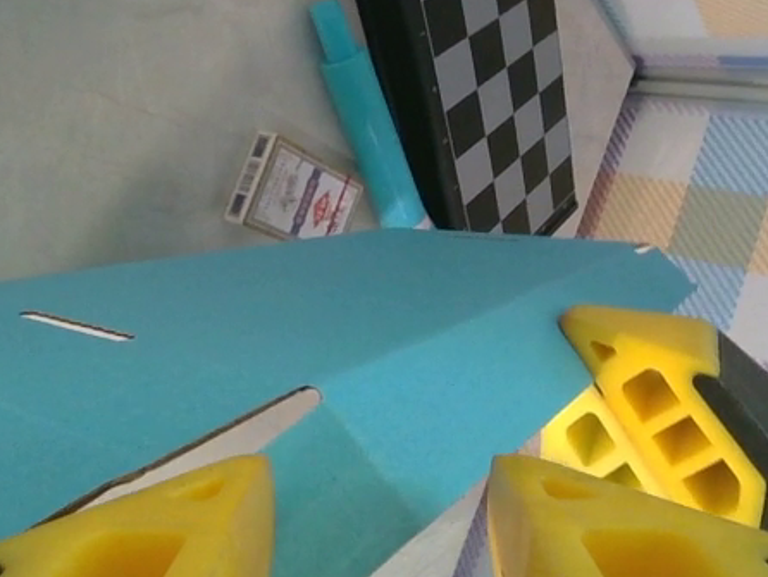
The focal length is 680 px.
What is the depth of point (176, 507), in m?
0.075
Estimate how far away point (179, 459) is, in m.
0.107
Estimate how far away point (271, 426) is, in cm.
10.7
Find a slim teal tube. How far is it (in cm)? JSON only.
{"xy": [353, 85], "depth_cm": 43.1}
